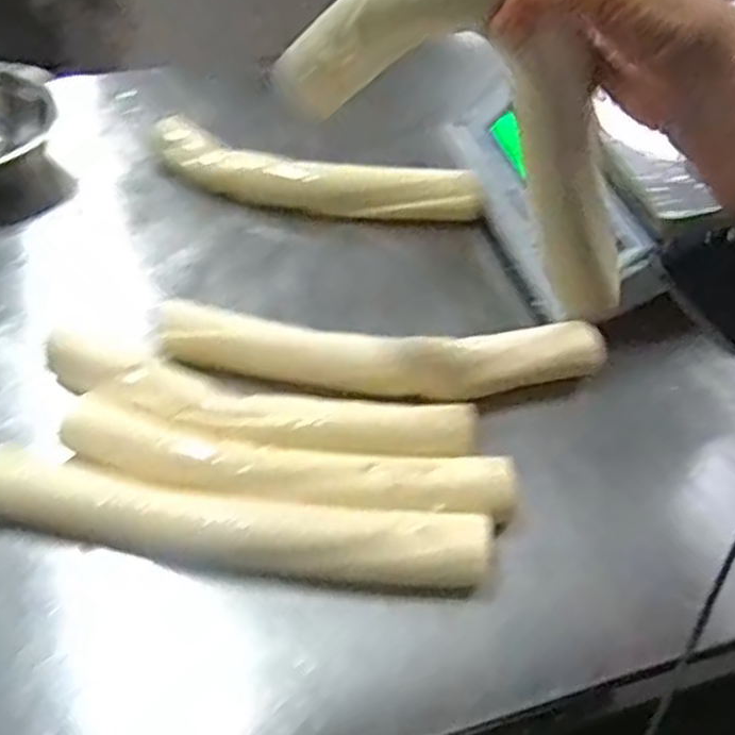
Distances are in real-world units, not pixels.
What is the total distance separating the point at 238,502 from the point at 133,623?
0.102 meters

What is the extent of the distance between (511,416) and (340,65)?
0.312 m

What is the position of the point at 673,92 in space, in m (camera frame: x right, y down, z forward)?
(0.131, -0.117, 0.328)

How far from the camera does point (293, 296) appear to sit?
26.67 inches

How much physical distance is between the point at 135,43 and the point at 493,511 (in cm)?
214.7

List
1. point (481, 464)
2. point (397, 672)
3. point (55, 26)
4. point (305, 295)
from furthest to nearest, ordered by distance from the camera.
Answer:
point (55, 26) > point (305, 295) > point (481, 464) > point (397, 672)

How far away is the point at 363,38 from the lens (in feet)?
1.330

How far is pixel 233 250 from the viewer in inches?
28.34

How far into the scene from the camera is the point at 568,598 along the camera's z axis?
0.538 m

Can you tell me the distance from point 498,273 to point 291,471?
0.301 meters

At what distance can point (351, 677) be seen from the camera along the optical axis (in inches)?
19.15

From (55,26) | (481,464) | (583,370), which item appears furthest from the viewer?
(55,26)

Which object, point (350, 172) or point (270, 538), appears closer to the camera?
point (270, 538)

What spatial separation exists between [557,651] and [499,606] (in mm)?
47

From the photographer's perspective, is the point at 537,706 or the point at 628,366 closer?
the point at 537,706

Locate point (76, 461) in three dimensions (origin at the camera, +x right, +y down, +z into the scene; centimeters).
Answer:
(-20.4, 6.6, 54.5)

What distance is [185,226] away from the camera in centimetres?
74.0

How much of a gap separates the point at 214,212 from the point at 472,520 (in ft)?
1.342

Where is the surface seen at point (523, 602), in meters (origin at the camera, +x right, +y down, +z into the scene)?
(0.108, 0.162, 0.530)

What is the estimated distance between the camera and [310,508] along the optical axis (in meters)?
0.527

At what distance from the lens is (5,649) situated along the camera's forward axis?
490 mm

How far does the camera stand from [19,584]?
1.691 ft
